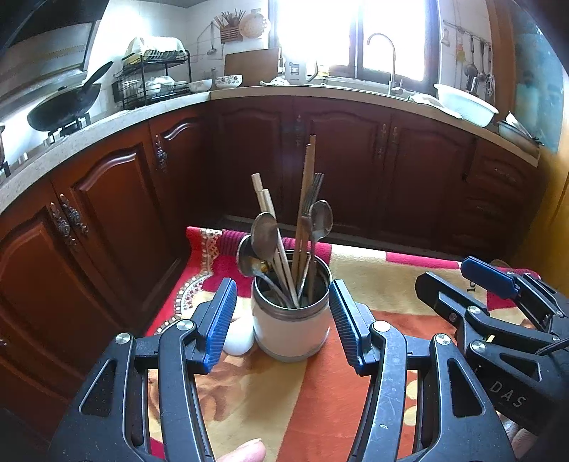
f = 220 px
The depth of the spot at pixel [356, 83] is one hundred eight centimetres.
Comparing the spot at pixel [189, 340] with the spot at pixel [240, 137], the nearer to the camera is the spot at pixel [189, 340].
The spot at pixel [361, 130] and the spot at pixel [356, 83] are sixty centimetres apart.
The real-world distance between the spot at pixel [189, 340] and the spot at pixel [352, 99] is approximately ninety centimetres.
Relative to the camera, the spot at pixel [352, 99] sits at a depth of seventy-one centimetres.
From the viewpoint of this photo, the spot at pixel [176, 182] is eighty-three centimetres away.
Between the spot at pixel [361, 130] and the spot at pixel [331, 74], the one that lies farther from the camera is the spot at pixel [331, 74].
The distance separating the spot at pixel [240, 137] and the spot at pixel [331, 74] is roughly eighty centimetres.
